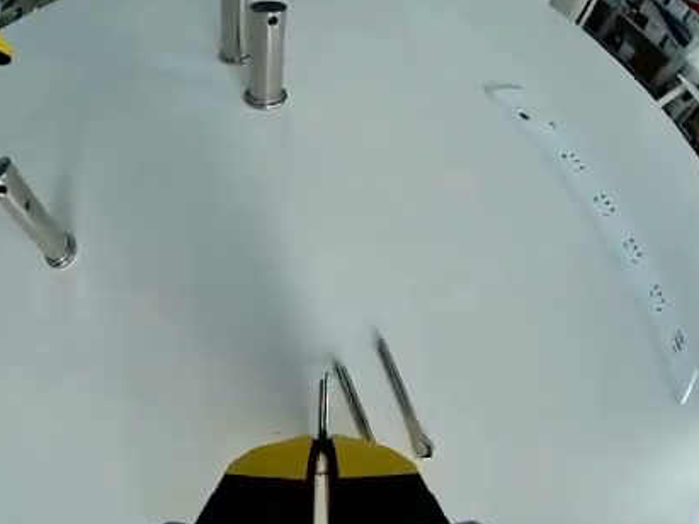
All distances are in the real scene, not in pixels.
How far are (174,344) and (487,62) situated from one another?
353 mm

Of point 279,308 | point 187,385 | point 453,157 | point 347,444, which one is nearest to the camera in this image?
point 347,444

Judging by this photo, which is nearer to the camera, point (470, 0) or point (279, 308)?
point (279, 308)

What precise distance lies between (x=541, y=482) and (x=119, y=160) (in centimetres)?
27.3

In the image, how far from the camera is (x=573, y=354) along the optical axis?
6.44 inches

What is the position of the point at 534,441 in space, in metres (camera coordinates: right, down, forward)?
(0.090, 0.081, 0.138)

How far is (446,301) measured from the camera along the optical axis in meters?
0.162

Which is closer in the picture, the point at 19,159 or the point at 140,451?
the point at 140,451

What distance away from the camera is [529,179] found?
8.63 inches

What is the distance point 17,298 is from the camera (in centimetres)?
11.7

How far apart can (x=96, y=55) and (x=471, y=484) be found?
0.388 metres

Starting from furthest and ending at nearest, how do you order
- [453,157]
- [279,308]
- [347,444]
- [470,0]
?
[470,0]
[453,157]
[279,308]
[347,444]

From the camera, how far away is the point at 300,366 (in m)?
0.135

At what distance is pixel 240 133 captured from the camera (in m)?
0.186

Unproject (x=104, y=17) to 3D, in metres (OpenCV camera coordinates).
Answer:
(-0.246, -0.268, 0.248)

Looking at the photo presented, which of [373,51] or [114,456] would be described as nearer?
[114,456]

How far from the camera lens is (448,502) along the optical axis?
0.119m

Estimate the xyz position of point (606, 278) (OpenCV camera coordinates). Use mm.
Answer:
(173, 8, 196)

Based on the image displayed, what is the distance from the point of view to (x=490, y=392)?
14.5cm

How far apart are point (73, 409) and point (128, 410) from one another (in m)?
0.026

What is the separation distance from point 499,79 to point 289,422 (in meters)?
0.324

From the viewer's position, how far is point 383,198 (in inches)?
7.18

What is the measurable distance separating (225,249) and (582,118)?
1.207 ft
